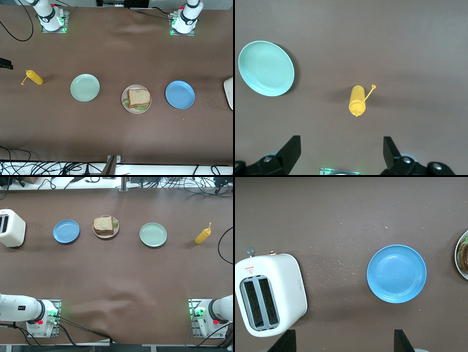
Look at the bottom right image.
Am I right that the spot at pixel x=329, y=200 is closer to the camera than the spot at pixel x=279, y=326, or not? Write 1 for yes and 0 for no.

0

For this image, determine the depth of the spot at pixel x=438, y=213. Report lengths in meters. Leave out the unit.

0.553

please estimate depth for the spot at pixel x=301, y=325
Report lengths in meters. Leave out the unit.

0.613

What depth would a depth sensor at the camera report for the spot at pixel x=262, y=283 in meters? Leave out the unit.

0.453

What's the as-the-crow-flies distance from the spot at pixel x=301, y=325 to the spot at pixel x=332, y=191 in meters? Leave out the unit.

0.492

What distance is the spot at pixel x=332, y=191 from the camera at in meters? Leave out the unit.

0.570

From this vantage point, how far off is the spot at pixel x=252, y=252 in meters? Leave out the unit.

0.460

